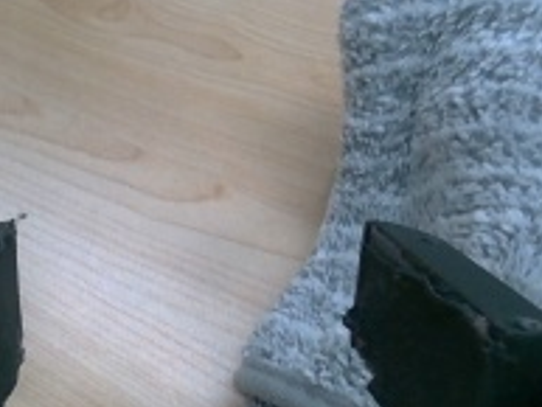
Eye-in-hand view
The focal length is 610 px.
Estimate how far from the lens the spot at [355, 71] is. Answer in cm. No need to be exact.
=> roughly 18 cm
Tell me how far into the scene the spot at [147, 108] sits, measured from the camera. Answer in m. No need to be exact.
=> roughly 0.23 m
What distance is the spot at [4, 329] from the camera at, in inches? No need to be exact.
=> roughly 3 in
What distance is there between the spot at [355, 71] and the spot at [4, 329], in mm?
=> roughly 129 mm
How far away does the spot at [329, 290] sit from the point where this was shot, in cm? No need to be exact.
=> roughly 17 cm
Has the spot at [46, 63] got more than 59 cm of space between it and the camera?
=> no
